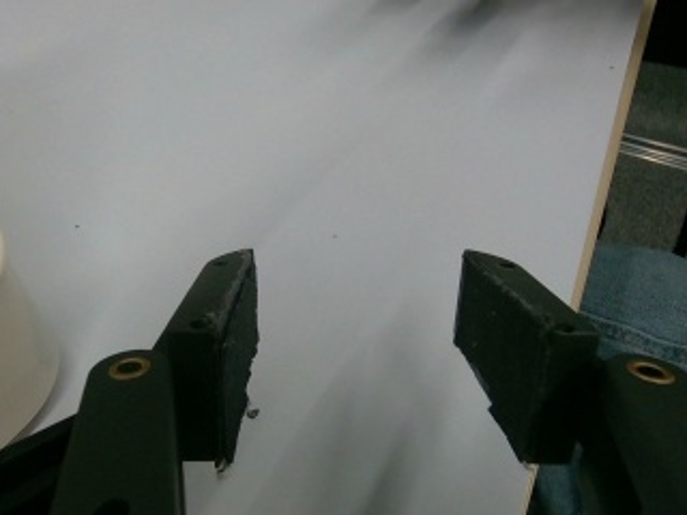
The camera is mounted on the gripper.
How far is point (509, 365) away from point (183, 363) in m? 0.054
How far is point (550, 295) away from point (430, 48) in m? 0.223
How far is point (572, 146) away from point (11, 153) in m? 0.252
Is point (112, 33) located more distant from the camera compared to point (183, 363)? Yes
quick q: point (550, 295) under 0.05 m from the cam? No
Looking at this photo, what's the depth of point (11, 153) in m? 0.203
i need the depth for point (572, 146)
Measure in m. 0.208
Tell me the distance from the viewpoint to point (430, 48). Measure in m. 0.265
